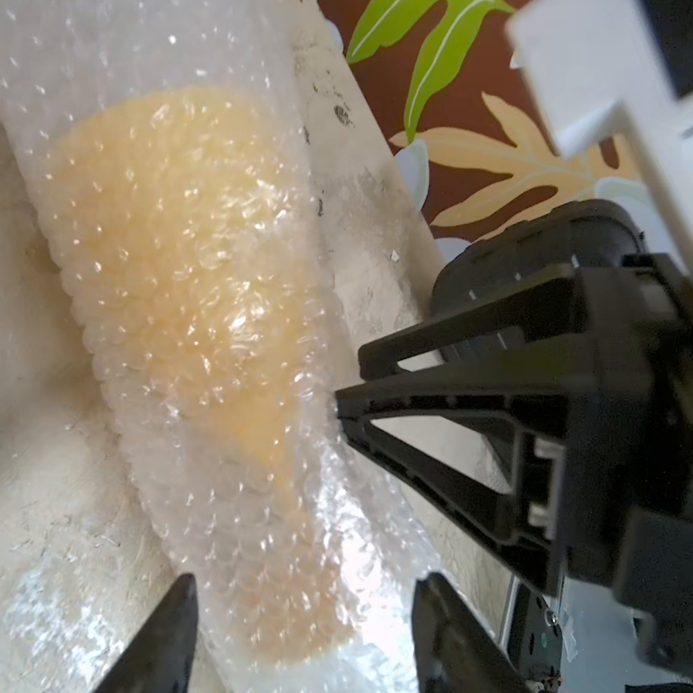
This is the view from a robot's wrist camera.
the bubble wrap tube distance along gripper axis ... 2 inches
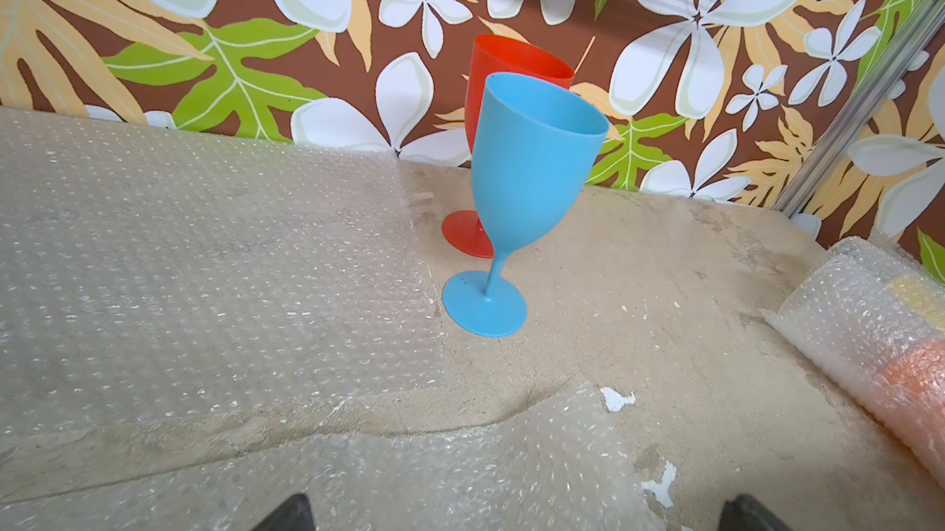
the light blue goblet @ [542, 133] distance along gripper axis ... 7 inches
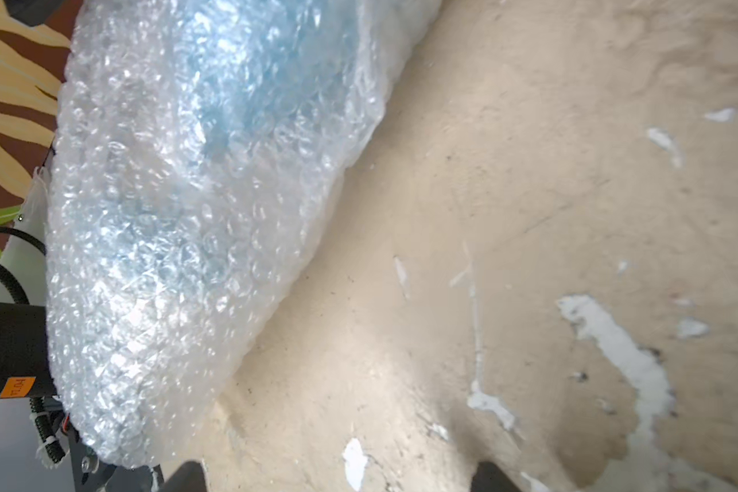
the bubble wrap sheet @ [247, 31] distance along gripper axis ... 3 inches
